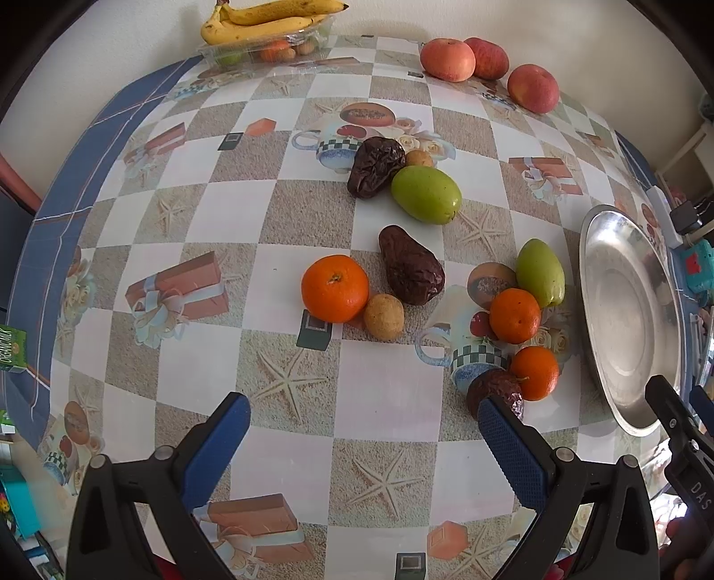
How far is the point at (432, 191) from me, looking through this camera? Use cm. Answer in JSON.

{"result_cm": 16.4}

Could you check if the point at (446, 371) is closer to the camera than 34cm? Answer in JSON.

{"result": true}

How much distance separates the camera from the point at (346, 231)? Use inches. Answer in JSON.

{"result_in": 7.4}

